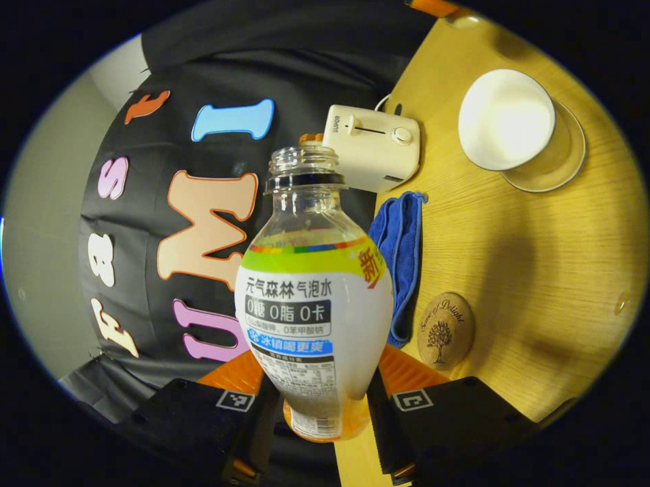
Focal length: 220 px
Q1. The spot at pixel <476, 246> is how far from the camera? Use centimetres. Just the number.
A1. 17.4

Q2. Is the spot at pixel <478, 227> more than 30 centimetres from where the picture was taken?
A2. No

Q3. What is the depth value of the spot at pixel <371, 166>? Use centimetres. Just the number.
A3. 30.0

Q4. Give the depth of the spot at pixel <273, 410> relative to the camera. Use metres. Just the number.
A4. 0.064

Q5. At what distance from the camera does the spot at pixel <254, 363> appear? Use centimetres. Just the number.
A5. 9.2

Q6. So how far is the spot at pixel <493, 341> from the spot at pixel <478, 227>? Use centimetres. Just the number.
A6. 12.1

